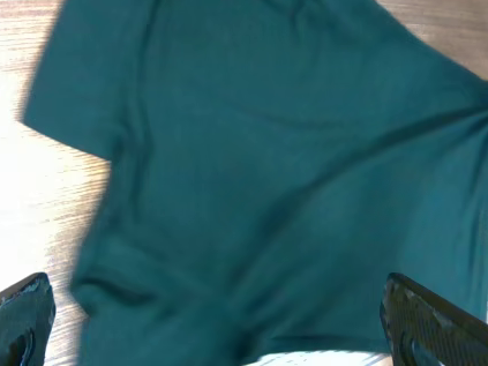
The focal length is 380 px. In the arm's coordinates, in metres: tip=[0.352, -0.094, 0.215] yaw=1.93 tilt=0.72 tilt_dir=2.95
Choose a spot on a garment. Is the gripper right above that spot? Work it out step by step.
Garment: pixel (298, 136)
Going straight down, the gripper lands at: (101, 236)
Gap right in the picture: about 0.196 m
Gap up in the picture: about 0.101 m
Picture right, in the arm's axes = (cos(yaw), sin(yaw)) = (cos(1.93), sin(1.93)) = (-0.352, 0.936)
Picture up, in the arm's axes = (-sin(yaw), cos(yaw)) = (-0.936, -0.352)
Move = gap right * picture right + gap up * picture up = 0.196 * (-0.352, 0.936) + 0.101 * (-0.936, -0.352) = (-0.164, 0.148) m
Target = tip + move = (0.352, -0.094) + (-0.164, 0.148) = (0.188, 0.054) m
Length of the move = sqrt((-0.164)^2 + 0.148^2) = 0.221 m
Lined up (within 0.02 m)? 0.221 >= 0.02, so no
